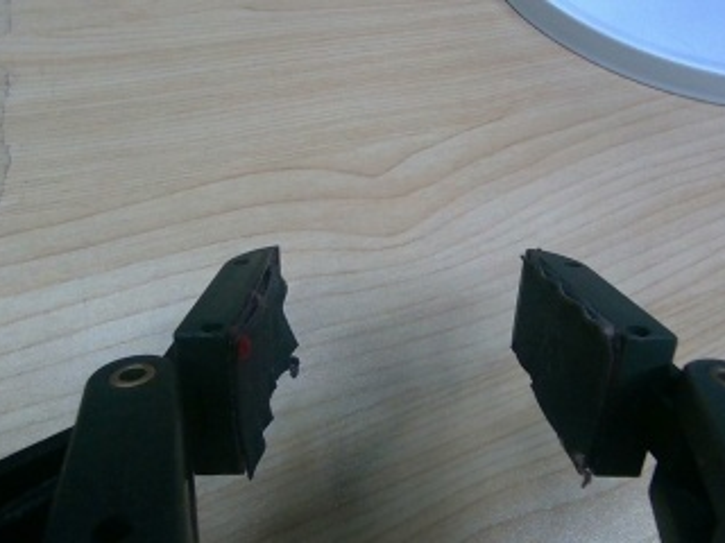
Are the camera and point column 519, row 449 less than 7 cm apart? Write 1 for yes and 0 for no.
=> 0
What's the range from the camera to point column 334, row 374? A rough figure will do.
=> I'd estimate 13 cm.
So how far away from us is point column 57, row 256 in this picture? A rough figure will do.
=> It's roughly 14 cm from the lens.
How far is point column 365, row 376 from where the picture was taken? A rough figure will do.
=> Roughly 13 cm.
